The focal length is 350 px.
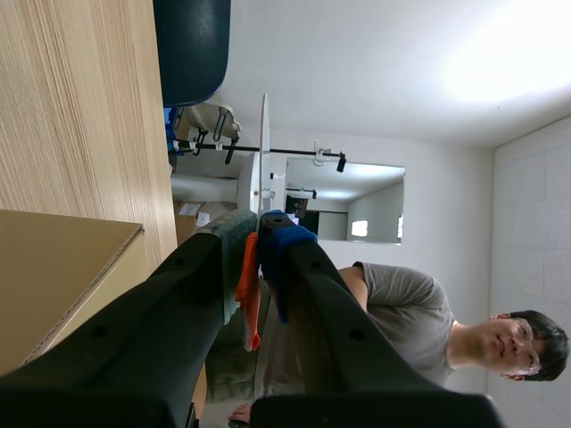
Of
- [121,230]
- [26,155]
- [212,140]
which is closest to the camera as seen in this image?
[121,230]

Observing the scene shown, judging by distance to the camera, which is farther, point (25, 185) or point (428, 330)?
point (428, 330)

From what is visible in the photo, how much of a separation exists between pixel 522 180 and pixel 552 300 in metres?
0.740

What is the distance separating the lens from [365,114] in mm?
2145

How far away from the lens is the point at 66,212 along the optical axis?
0.286 m

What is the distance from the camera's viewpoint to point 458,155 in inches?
97.04

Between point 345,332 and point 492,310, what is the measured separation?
2747 mm

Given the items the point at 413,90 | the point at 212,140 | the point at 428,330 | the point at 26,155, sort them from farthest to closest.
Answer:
the point at 212,140 → the point at 413,90 → the point at 428,330 → the point at 26,155

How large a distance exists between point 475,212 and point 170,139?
2.061 meters

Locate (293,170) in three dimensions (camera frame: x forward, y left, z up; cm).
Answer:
(270.8, -1.8, 31.9)

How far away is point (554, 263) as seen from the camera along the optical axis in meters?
1.884

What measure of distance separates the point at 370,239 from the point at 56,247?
2.656 metres

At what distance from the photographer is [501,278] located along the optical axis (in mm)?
2289

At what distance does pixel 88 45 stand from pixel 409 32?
136.7 cm

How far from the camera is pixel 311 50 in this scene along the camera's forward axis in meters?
1.546

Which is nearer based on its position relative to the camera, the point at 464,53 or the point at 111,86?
the point at 111,86

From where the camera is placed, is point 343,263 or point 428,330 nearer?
point 428,330

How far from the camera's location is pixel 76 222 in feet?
0.601

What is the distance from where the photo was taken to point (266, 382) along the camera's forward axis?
901 millimetres

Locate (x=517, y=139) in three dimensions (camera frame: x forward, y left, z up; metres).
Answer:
(2.230, -1.462, 0.468)

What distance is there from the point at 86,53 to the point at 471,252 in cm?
260.6

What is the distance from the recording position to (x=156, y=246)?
0.494 m

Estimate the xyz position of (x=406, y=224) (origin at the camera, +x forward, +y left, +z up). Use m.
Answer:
(2.465, -0.816, -0.087)
